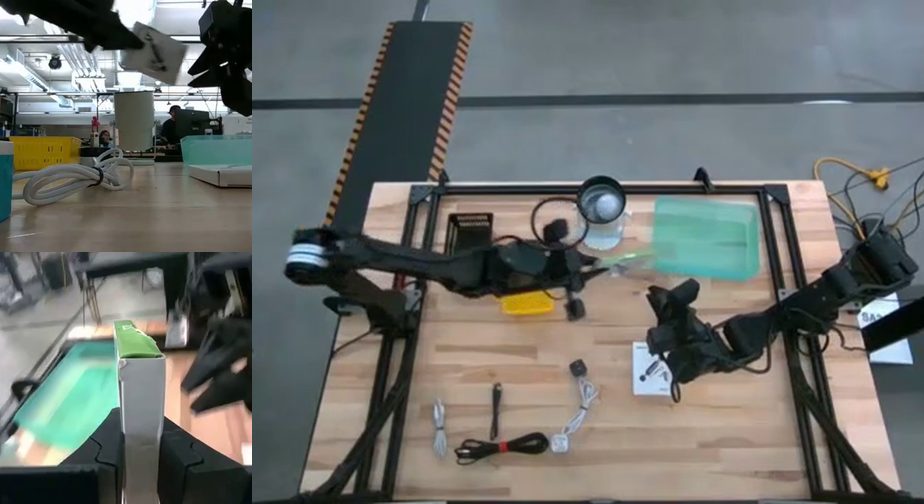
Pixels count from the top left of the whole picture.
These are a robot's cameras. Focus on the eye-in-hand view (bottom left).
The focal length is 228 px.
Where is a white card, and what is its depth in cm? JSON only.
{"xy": [139, 403], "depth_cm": 7.0}
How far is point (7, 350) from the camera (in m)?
2.925
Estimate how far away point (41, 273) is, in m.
4.145
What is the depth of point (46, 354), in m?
2.612
